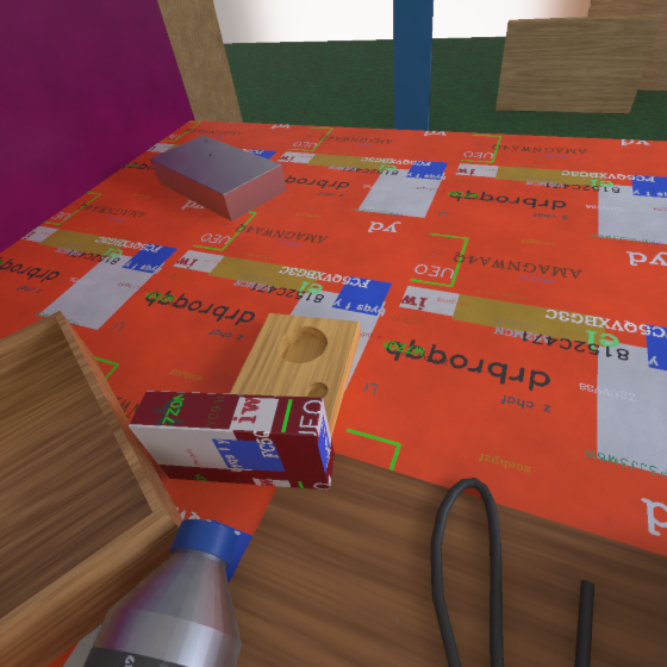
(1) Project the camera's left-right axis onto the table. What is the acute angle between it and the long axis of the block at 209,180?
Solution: 45°
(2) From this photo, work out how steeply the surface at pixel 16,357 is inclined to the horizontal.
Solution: 90°
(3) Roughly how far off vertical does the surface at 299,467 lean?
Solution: 0°
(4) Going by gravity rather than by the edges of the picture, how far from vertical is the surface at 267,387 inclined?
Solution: 90°
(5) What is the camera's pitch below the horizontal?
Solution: 45°
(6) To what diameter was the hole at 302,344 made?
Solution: 4 cm
